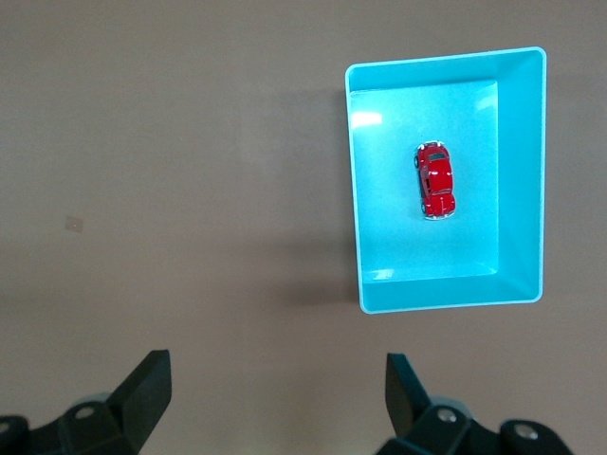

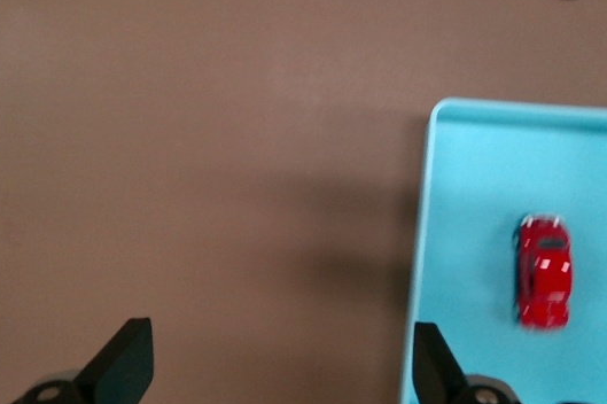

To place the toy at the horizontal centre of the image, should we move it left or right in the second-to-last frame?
Left.

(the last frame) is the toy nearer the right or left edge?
Right.

